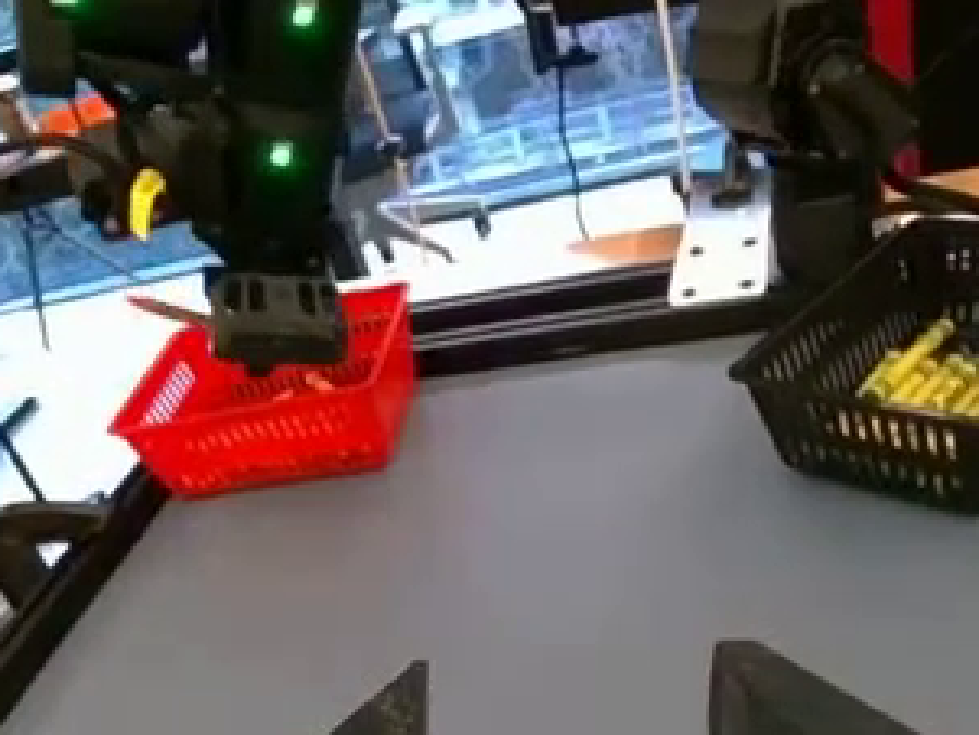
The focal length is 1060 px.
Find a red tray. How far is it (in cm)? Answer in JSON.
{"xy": [226, 430], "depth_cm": 54.1}
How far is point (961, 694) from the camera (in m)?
0.33
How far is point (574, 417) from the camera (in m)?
0.53
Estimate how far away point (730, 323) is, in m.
0.56
